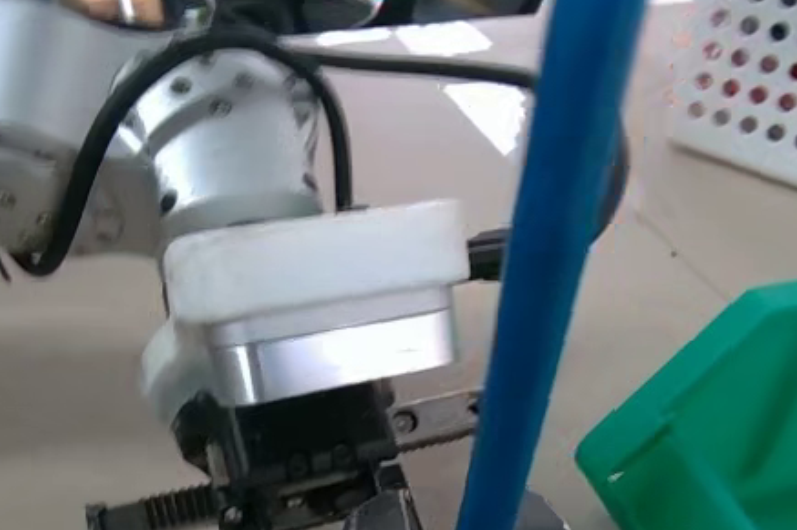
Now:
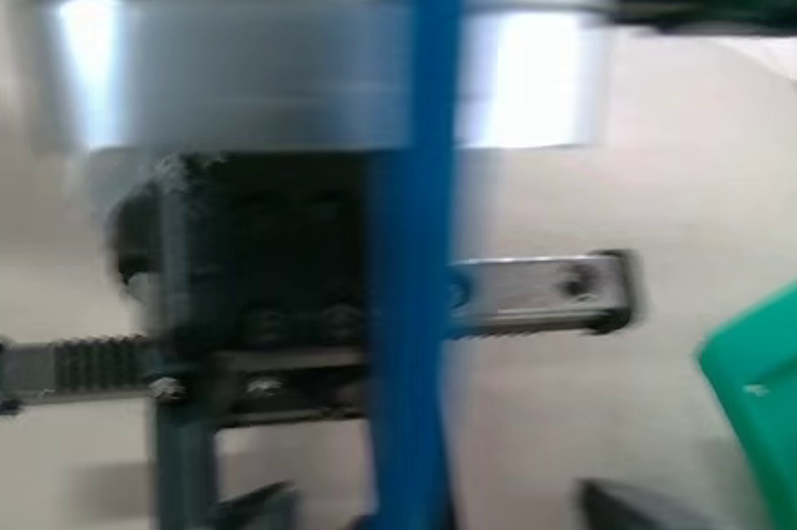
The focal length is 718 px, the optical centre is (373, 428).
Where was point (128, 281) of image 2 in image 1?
[192, 465]
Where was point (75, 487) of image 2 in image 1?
out of view
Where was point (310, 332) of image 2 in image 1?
[313, 481]
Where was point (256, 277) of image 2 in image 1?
[276, 455]
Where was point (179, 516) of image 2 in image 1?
out of view
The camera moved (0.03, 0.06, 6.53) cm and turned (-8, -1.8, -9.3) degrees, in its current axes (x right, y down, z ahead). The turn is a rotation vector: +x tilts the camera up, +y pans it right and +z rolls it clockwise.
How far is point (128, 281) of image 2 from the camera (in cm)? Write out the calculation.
Match in image 1: (192, 465)
Lens distortion: small
Corrected for the turn = (192, 465) rotated by (8, 1.8, 9.3) degrees = (219, 337)
Disparity in x = 219 − 128 = 91 px
Pixels from centre = 219 − 373 = -154 px
Depth = (focal length × move right − pixels from centre × move ahead) ÷ disparity = (718 × 0.03 − (-154) × 6.53) ÷ 91 = (21.54 − (-1005.62)) ÷ 91 = 1027.16 ÷ 91 = 11.3 cm
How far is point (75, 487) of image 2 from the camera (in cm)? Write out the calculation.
Match in image 1: out of view, so can't triangulate
Estimated depth ≈ 14.4 cm
